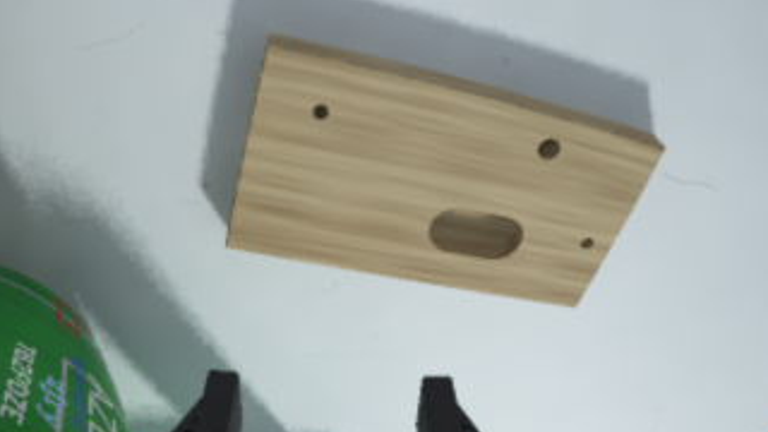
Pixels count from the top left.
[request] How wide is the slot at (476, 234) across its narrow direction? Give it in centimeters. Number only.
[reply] 1.6
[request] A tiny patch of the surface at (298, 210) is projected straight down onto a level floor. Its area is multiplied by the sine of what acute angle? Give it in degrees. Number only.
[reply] 90
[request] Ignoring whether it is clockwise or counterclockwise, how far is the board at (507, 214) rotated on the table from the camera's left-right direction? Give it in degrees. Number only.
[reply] 17
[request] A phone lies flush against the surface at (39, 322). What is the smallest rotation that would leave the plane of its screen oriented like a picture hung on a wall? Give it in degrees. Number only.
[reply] 26
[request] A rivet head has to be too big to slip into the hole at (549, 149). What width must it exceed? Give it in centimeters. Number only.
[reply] 0.7
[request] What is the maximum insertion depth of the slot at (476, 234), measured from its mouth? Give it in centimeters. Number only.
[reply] 0.6
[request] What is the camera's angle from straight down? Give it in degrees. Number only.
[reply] 35
